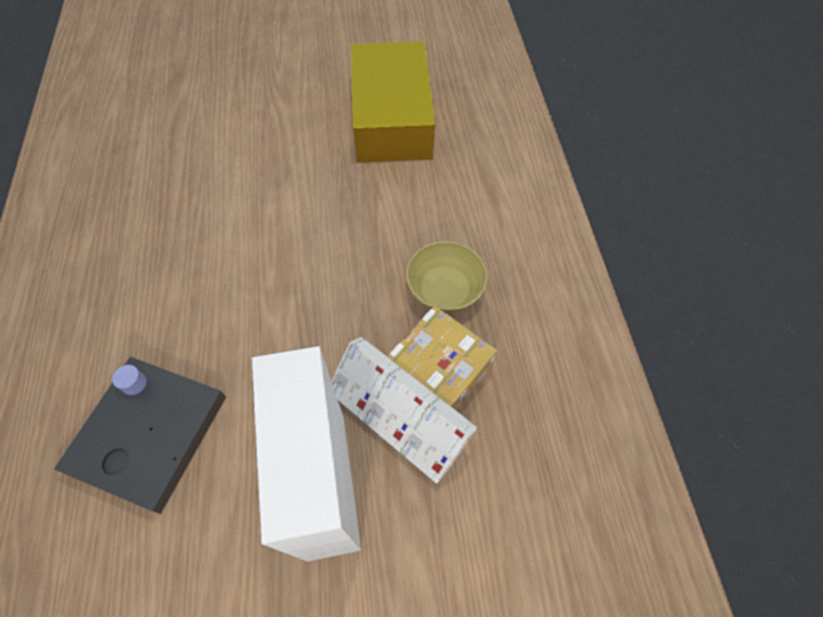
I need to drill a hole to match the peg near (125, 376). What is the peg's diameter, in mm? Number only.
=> 28
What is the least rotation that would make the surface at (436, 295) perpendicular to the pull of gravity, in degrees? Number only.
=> 0
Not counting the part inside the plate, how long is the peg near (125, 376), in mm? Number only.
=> 23
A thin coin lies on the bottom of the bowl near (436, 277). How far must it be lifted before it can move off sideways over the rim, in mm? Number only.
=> 32
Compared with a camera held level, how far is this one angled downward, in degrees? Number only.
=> 61
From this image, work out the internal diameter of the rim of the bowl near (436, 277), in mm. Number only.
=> 102
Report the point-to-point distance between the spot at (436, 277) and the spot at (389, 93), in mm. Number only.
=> 300
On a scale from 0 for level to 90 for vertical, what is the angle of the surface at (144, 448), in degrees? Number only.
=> 0
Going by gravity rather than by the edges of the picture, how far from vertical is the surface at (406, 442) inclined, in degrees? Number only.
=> 40
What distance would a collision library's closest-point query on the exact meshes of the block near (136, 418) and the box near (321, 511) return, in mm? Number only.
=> 94
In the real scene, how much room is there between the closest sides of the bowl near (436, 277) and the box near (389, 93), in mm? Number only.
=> 183
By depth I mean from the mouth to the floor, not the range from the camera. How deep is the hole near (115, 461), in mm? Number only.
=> 6
